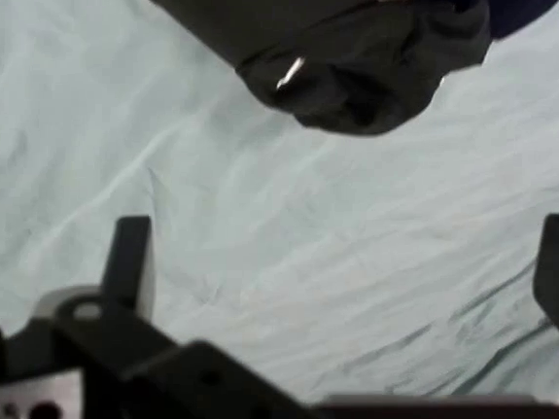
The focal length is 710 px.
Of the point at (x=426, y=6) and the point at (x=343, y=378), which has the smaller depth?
The point at (x=426, y=6) is closest.
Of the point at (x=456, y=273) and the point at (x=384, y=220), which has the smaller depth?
The point at (x=384, y=220) is closest.
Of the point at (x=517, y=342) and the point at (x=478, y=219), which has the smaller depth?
The point at (x=478, y=219) is closest.
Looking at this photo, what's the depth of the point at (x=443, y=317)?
Looks like 109.3 cm.
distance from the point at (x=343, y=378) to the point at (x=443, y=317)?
I'd say 19.2 cm.
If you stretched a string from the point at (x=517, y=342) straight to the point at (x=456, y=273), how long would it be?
My estimate is 38.0 cm.
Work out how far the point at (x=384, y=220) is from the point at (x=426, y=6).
Close to 39.4 cm.
